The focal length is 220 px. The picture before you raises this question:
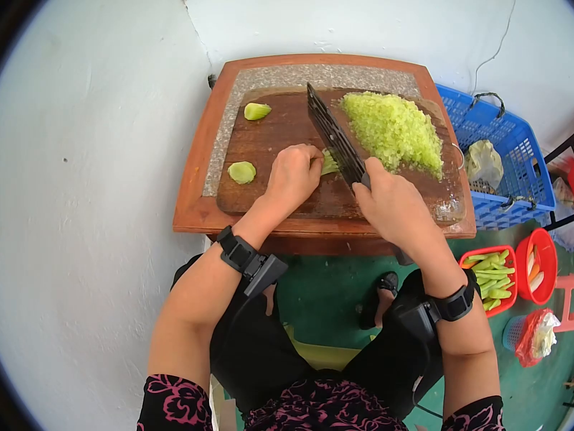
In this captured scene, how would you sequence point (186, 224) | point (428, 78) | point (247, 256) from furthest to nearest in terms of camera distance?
1. point (428, 78)
2. point (186, 224)
3. point (247, 256)

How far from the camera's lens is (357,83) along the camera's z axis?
436mm

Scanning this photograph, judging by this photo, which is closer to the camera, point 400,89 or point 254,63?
point 400,89

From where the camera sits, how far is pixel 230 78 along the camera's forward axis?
492 millimetres

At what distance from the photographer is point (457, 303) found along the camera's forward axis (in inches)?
6.56

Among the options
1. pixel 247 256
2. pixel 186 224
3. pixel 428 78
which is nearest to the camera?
pixel 247 256

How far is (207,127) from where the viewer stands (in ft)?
1.469

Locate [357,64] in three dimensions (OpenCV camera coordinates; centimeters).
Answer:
(17.4, -39.5, 45.6)

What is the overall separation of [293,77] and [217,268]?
46.4cm

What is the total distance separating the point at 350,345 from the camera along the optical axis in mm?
656

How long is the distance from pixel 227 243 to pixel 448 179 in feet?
1.258

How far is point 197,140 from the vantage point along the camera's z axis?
441 mm

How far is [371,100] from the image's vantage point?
34.3cm

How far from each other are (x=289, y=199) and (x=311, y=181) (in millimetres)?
42

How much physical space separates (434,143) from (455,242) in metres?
0.585

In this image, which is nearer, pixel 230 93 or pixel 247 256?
pixel 247 256

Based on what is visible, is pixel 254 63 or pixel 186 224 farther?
pixel 254 63

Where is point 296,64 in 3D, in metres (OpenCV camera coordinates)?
(0.017, -0.396, 0.479)

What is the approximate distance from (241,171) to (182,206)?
0.148 metres

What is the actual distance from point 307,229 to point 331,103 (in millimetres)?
247

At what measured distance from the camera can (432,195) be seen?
1.039ft

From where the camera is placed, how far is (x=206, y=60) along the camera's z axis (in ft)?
1.780

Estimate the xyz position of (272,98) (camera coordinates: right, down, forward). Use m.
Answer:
(-0.035, -0.243, 0.414)
